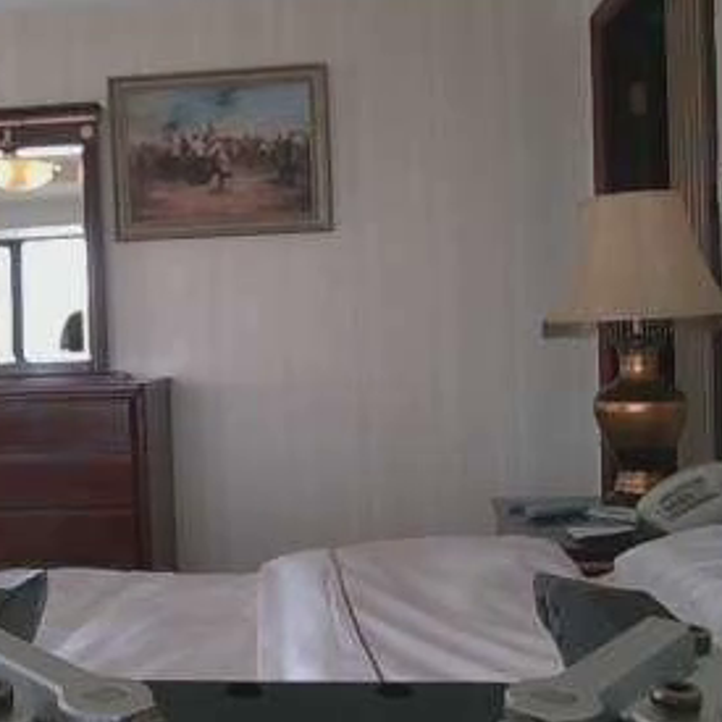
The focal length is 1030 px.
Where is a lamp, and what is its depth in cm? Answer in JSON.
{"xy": [639, 282], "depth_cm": 227.3}
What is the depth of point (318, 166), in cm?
372.0
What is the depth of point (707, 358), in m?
2.531
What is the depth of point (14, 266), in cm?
381.1
